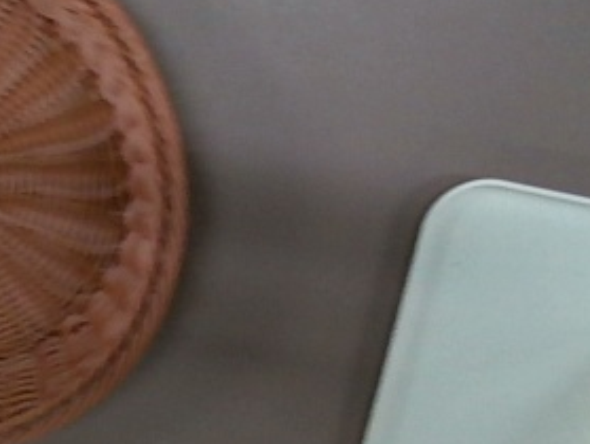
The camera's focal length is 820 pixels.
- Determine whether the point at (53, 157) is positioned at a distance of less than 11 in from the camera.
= nope
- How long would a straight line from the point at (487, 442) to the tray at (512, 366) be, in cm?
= 4.9
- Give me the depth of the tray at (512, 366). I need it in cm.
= 47.5
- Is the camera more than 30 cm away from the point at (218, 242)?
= yep
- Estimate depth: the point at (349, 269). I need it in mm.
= 463
